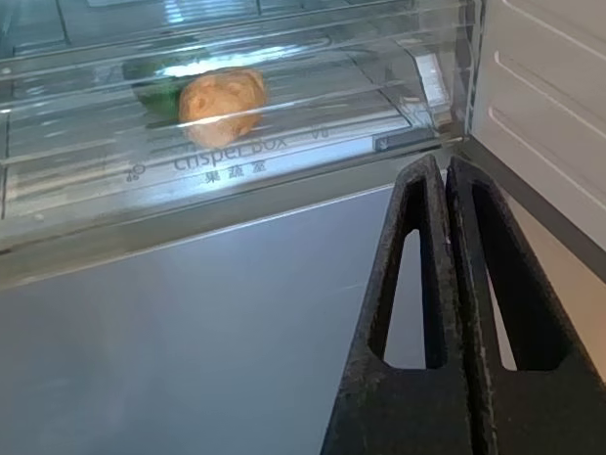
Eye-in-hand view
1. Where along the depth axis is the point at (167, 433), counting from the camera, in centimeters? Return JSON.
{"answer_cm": 74.0}
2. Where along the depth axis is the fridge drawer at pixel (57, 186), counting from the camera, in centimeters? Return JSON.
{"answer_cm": 61.2}
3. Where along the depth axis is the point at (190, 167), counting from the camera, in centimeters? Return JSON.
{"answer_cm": 64.2}
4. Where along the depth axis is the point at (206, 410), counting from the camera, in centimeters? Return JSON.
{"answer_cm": 73.7}
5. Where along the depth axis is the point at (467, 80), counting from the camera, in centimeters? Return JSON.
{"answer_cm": 60.1}
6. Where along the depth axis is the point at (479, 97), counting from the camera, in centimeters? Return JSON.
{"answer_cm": 59.3}
